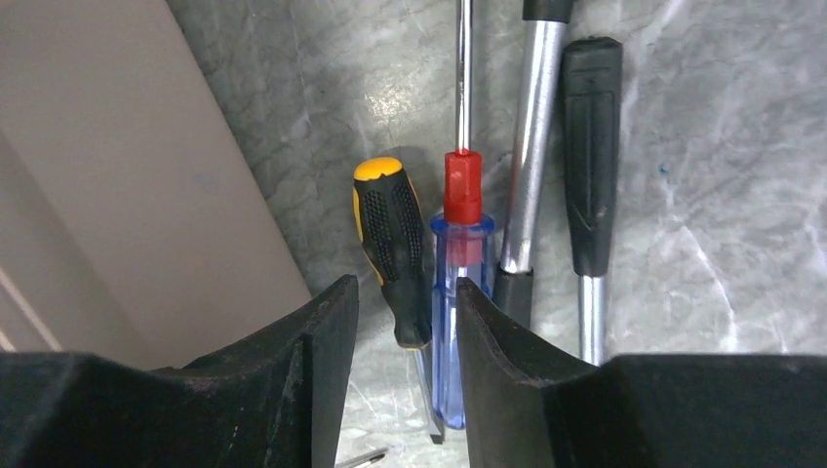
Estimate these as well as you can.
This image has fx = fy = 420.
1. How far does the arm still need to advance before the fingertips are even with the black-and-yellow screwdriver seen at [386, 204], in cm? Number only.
2.3
